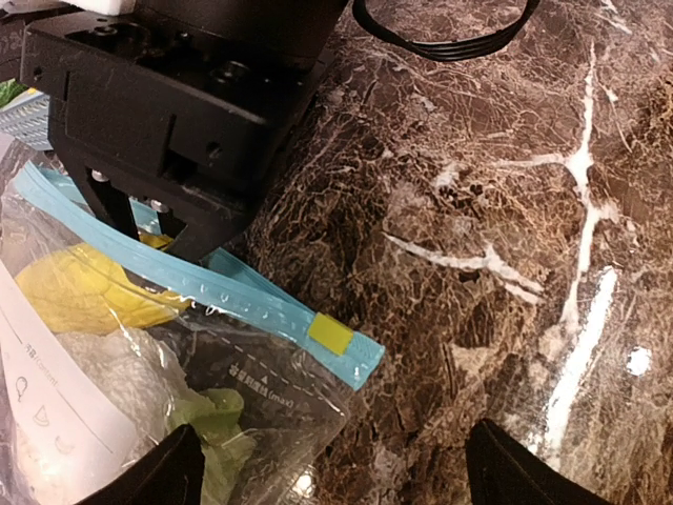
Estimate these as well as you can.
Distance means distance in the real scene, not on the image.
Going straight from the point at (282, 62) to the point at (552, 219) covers 125 mm.
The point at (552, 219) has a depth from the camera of 134 mm.
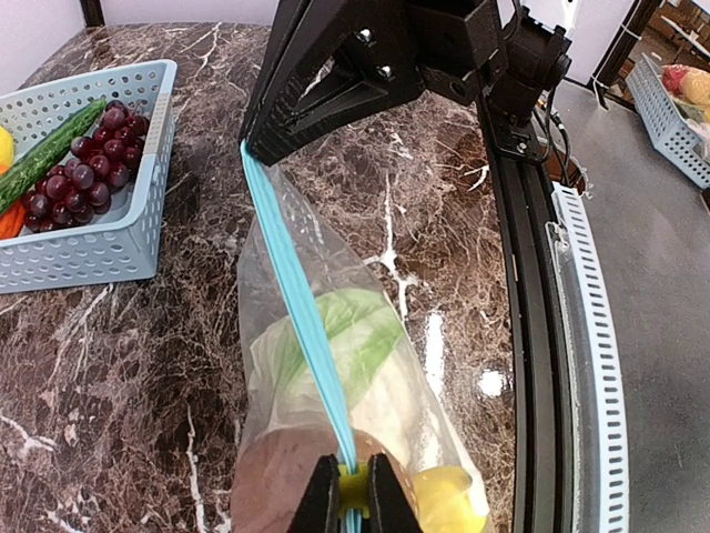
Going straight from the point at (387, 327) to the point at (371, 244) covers 175 mm.
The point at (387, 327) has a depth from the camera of 156 mm.
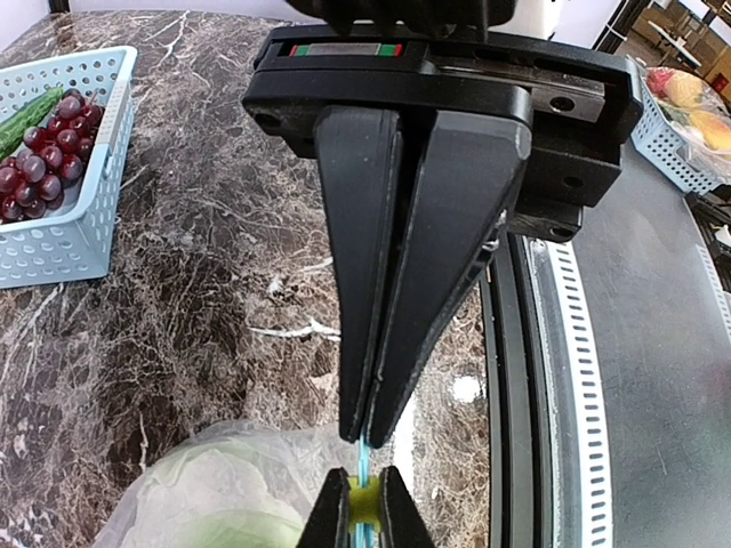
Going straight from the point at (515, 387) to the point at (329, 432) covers 151 mm.
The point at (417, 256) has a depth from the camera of 79 mm.
